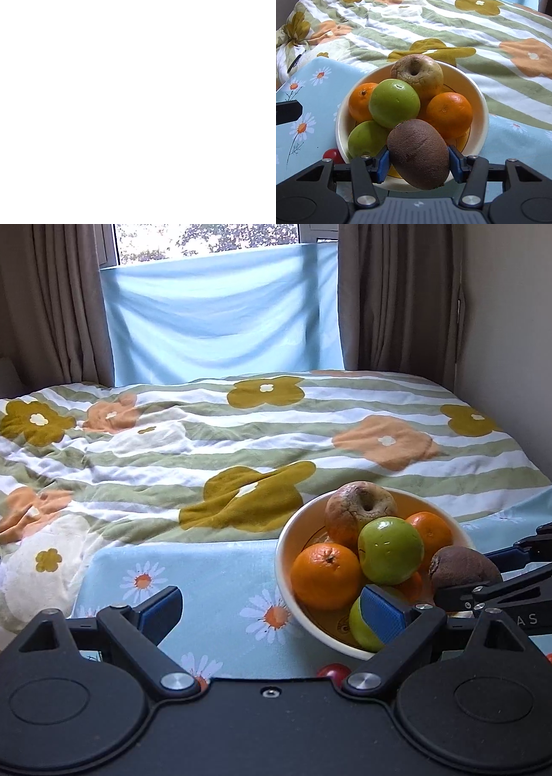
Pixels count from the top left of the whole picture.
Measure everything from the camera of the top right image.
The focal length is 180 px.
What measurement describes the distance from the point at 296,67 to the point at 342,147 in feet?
2.354

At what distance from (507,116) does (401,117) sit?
36.9 cm

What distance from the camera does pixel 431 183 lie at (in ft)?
0.388

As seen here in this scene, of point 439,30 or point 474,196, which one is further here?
point 439,30

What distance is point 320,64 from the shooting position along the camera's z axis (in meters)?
0.368

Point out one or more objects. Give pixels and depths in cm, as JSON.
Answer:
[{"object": "light blue daisy-print cloth", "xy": [305, 112], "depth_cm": 29.1}, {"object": "white bowl", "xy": [484, 112], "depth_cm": 20.8}, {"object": "brown kiwi", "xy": [419, 153], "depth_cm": 12.0}, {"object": "small red fruit", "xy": [331, 154], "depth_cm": 21.3}, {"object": "wrinkled brownish apple", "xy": [417, 73], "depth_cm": 22.5}]

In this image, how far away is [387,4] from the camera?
960mm

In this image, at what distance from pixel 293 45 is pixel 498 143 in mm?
1144

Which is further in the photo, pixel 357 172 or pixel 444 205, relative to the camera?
pixel 357 172

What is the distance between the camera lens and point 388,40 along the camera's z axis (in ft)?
2.354

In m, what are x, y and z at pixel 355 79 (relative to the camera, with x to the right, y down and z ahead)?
(-0.111, -0.062, 0.323)

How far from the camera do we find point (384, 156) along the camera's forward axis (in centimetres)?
11.7

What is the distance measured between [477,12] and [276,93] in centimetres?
90.4

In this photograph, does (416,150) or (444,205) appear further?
(416,150)

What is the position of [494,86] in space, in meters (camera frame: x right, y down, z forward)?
(0.245, -0.075, 0.499)

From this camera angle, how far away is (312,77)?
0.349 meters

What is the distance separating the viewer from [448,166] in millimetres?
122

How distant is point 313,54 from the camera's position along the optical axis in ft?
2.291
